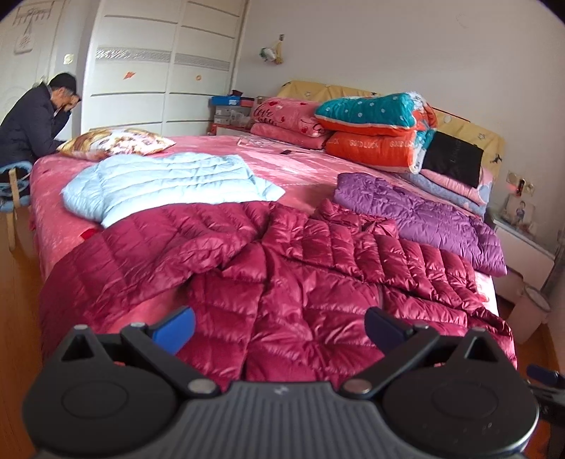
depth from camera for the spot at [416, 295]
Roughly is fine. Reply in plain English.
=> The spot at [416, 295] appears at a camera distance of 14 inches.
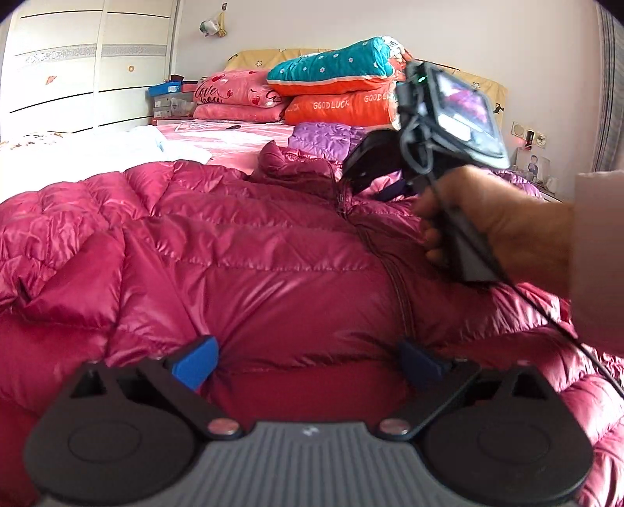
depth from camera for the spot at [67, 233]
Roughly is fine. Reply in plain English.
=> The spot at [67, 233] appears at a camera distance of 5 inches.
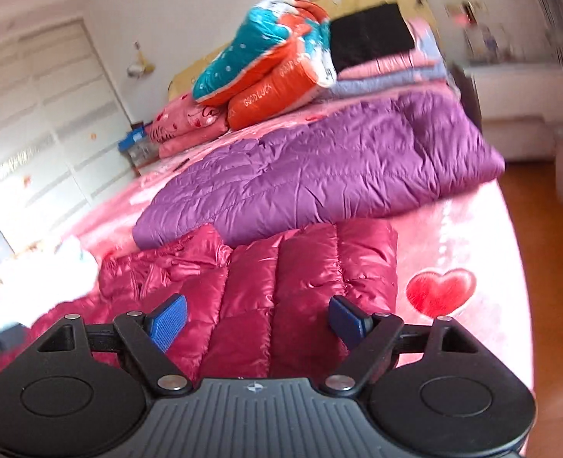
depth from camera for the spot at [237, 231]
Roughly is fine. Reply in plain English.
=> The spot at [237, 231] appears at a camera distance of 13 inches.
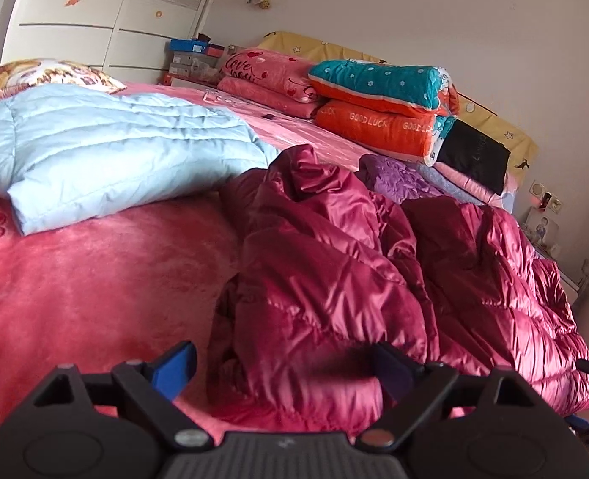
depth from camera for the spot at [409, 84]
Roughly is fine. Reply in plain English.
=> The spot at [409, 84] appears at a camera distance of 43 inches.
